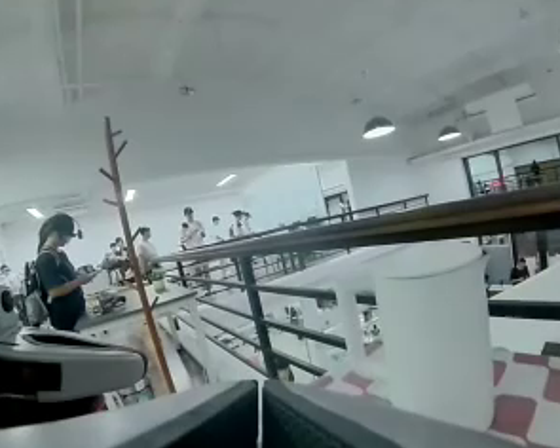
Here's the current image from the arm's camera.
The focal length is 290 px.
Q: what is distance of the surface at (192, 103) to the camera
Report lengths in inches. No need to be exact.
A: The camera is 160 inches from the surface at (192, 103).
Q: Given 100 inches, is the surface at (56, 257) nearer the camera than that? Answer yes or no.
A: yes
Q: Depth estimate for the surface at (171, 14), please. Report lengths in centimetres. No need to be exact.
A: It's roughly 269 centimetres from the lens.
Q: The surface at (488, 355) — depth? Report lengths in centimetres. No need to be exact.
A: 29 centimetres.
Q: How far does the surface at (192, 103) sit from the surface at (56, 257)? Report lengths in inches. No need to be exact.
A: It comes to 124 inches.
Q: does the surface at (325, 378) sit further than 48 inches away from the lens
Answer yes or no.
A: no
